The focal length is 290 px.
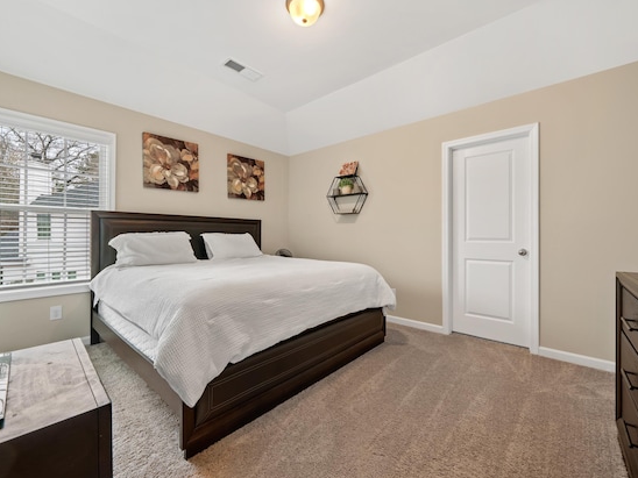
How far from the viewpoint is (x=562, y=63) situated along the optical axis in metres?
2.30

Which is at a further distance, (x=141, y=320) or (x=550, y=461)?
(x=141, y=320)

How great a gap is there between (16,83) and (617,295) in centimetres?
447

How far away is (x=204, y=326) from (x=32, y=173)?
246 centimetres

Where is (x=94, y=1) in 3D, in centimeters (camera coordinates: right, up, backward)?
(-159, 169, -214)

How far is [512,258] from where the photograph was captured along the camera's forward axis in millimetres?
2732

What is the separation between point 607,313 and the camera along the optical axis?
7.35 feet

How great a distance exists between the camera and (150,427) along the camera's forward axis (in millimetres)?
1625

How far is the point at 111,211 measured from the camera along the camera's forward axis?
9.78ft

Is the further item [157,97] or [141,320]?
[157,97]

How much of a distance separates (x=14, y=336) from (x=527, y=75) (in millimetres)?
4850

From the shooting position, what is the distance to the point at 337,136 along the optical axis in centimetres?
397

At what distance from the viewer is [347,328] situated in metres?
2.35

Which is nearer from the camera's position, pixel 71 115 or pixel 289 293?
pixel 289 293

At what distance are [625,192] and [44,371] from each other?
11.7ft

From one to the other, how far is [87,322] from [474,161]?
4.11 meters

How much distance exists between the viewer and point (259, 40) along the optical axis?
8.38ft

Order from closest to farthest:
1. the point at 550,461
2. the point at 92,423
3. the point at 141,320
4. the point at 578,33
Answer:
the point at 92,423, the point at 550,461, the point at 141,320, the point at 578,33

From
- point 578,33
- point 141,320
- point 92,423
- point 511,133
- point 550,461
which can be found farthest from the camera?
point 511,133

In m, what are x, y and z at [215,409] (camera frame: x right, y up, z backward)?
(-0.52, -0.86, -1.50)

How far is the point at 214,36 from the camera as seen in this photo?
2.51m

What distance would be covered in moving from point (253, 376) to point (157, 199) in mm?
2490

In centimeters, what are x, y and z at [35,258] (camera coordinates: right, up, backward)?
(-247, -17, -264)
